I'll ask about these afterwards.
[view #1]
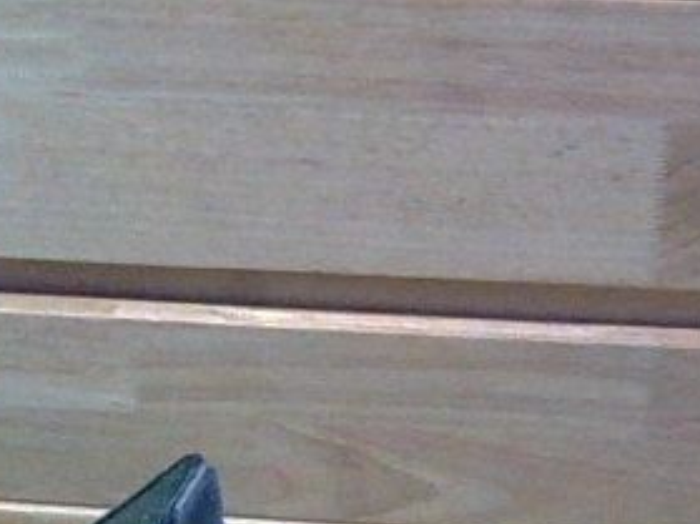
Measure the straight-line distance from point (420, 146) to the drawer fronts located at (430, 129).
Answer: 0.9 centimetres
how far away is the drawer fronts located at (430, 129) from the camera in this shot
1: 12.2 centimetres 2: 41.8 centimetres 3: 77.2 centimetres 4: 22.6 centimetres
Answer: 2: 41.8 centimetres
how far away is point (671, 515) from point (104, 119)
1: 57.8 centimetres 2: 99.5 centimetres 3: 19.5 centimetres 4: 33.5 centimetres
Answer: 4: 33.5 centimetres
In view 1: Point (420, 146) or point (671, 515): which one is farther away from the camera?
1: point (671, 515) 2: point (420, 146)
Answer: 1: point (671, 515)
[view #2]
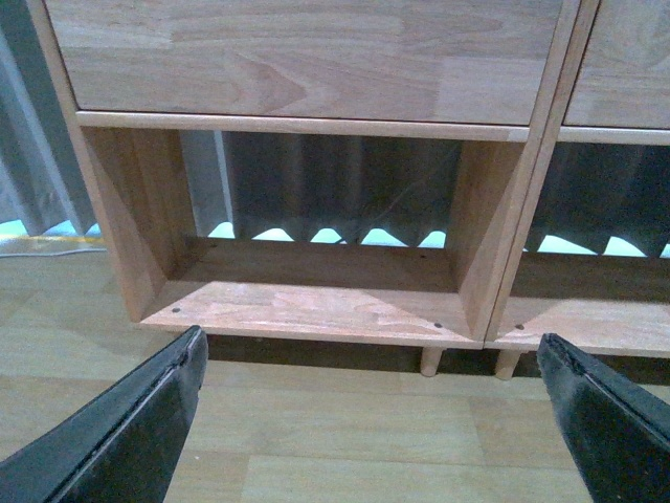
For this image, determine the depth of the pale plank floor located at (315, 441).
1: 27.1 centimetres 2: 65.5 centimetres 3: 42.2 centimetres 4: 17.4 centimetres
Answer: 2: 65.5 centimetres
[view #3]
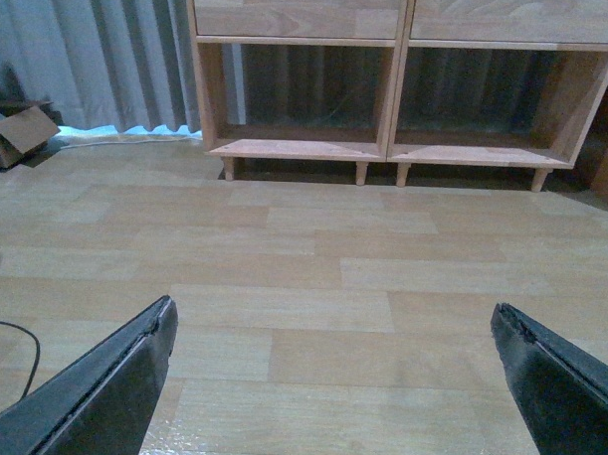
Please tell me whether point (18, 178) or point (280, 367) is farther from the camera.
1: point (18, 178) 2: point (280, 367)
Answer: 1: point (18, 178)
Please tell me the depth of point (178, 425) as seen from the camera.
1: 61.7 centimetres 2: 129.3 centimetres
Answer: 1: 61.7 centimetres
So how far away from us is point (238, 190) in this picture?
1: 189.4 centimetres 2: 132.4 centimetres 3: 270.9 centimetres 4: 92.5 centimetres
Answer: 2: 132.4 centimetres
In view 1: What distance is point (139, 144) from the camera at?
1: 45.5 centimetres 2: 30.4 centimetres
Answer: 1: 45.5 centimetres
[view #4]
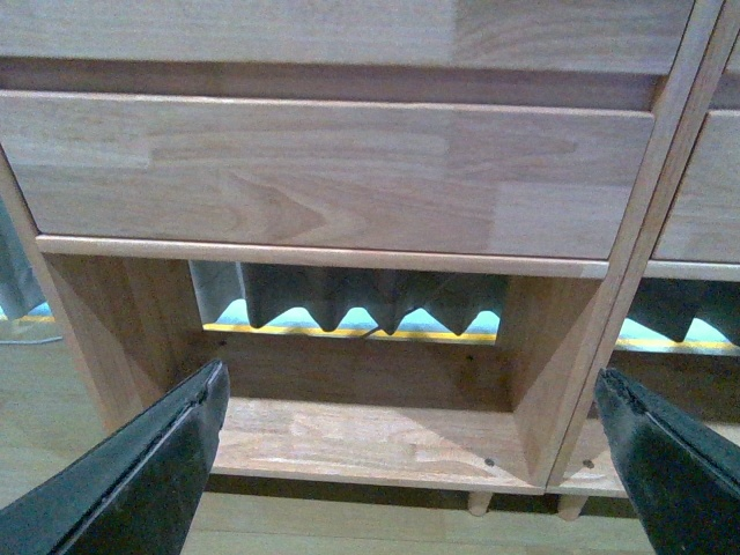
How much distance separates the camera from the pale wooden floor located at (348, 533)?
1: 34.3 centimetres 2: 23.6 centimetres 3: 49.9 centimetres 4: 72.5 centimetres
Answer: 4: 72.5 centimetres
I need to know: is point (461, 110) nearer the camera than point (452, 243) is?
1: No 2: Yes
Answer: 2: Yes
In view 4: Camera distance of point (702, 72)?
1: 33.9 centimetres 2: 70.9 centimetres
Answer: 1: 33.9 centimetres
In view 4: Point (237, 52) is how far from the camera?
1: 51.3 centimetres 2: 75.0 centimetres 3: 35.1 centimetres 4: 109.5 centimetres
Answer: 3: 35.1 centimetres
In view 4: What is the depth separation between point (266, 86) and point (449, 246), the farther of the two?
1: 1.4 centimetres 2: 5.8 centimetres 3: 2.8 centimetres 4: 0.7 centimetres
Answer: 2: 5.8 centimetres
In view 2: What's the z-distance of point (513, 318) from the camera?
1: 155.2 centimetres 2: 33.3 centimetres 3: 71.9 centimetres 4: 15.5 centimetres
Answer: 3: 71.9 centimetres
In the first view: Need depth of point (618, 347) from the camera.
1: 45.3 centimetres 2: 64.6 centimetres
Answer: 1: 45.3 centimetres
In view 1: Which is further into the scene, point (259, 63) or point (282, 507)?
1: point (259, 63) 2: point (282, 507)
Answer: 2: point (282, 507)
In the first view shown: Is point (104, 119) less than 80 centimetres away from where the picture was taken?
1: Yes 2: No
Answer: 1: Yes
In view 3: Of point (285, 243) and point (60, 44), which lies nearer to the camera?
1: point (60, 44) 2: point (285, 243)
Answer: 2: point (285, 243)
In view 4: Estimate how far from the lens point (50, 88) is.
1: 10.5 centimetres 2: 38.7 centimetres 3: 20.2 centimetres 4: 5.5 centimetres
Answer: 2: 38.7 centimetres
